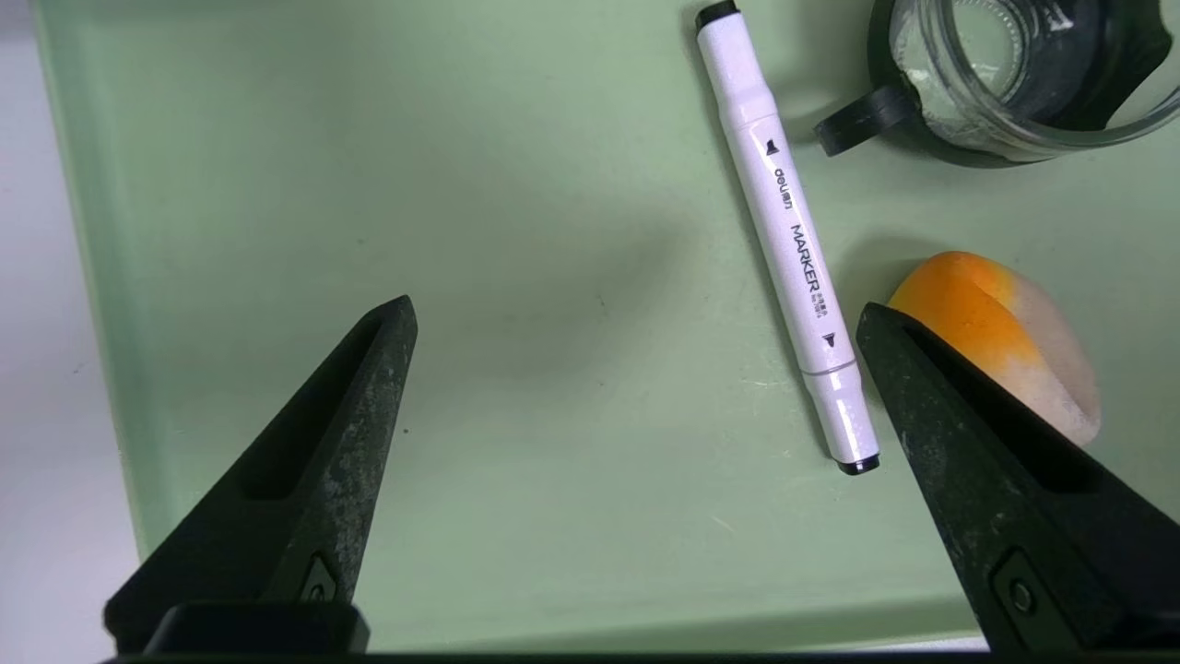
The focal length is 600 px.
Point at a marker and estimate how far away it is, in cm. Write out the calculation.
Location: (784, 231)
Edges: (761, 246), (815, 229)
Span in the image = sqrt((815 - 761)**2 + (246 - 229)**2) = 57 px
Real span ~ 1.6 cm
Distance = focal length * real span / span in the image = 600 * 1.6 / 57 = 16.8 cm
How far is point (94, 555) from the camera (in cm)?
20.7
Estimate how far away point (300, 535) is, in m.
0.071
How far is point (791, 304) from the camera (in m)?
0.188
